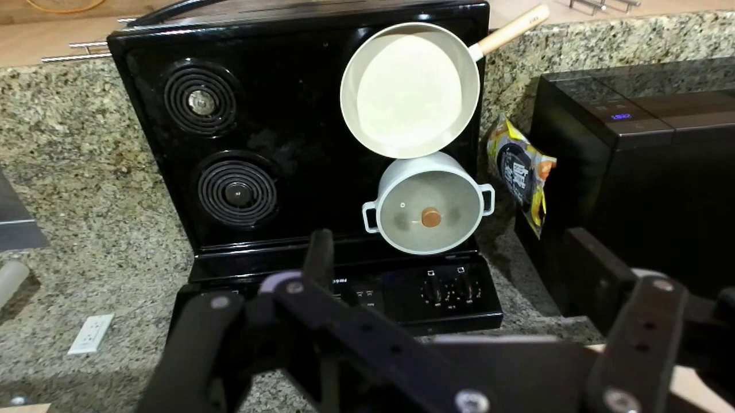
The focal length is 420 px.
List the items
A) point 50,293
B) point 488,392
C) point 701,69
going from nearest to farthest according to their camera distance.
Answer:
point 488,392
point 701,69
point 50,293

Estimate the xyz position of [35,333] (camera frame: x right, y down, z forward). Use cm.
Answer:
(-82.9, 31.4, 104.6)

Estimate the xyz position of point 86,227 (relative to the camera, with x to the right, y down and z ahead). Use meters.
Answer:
(-0.747, 0.053, 1.109)

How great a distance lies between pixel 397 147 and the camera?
93.9cm

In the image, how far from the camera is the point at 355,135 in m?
0.893

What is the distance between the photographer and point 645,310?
4.05 inches

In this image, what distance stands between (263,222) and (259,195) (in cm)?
8.2

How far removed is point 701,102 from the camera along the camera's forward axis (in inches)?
31.19

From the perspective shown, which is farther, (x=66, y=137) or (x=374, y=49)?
(x=66, y=137)

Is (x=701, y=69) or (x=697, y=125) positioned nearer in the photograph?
(x=697, y=125)

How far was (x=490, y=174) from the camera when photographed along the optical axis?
112.3cm

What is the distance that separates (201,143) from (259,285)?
1.173ft

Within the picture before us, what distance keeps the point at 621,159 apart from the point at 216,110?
2.610 feet

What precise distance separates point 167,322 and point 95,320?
18.8 cm

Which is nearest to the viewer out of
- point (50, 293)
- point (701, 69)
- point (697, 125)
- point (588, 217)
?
point (697, 125)

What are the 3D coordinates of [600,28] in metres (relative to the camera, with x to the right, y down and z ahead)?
(0.512, -0.397, 0.936)

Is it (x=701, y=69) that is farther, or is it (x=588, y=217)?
(x=701, y=69)

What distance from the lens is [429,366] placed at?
0.257 feet

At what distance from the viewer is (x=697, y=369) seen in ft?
0.382

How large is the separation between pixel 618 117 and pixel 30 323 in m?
1.418

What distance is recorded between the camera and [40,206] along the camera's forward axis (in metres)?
1.065

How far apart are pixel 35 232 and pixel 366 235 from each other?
90.5cm

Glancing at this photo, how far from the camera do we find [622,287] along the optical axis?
12.5 centimetres
